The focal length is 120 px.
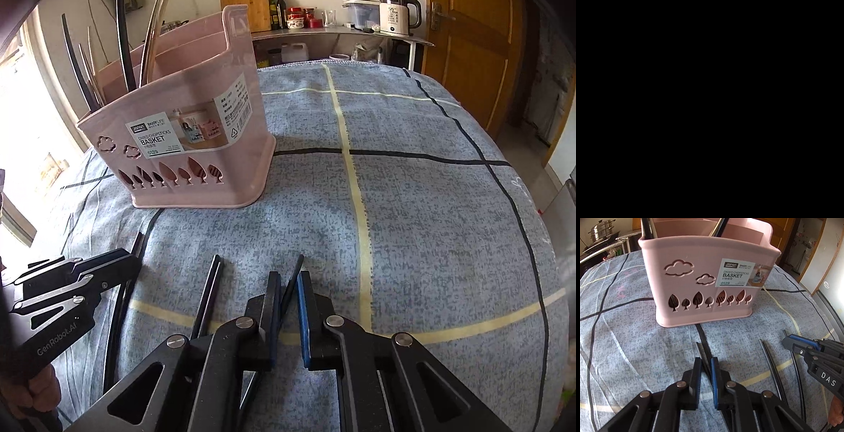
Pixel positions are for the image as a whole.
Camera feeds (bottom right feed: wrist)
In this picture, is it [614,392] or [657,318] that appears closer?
[614,392]

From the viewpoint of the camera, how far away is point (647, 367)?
0.109m

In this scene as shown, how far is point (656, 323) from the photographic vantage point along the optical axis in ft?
0.484

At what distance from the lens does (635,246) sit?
867 millimetres

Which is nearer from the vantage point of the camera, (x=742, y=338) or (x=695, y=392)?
(x=695, y=392)

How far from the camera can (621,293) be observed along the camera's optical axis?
169mm

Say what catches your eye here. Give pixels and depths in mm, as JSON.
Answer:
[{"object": "cloth", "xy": [610, 352], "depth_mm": 106}, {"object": "basket", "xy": [707, 278], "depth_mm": 111}]

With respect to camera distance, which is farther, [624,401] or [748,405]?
[624,401]

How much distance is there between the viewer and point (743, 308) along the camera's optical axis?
0.169m

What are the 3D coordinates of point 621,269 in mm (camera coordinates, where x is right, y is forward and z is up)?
(-243, 226, 157)

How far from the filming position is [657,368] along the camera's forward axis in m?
0.111

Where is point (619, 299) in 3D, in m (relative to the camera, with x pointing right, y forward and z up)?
(-0.159, 0.159, 0.047)

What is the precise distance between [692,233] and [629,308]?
0.139m

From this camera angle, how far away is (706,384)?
11.1 centimetres

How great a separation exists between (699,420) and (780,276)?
40.7 centimetres

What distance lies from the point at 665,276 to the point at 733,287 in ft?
0.241

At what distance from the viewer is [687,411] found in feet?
0.299

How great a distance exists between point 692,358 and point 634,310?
0.113 metres
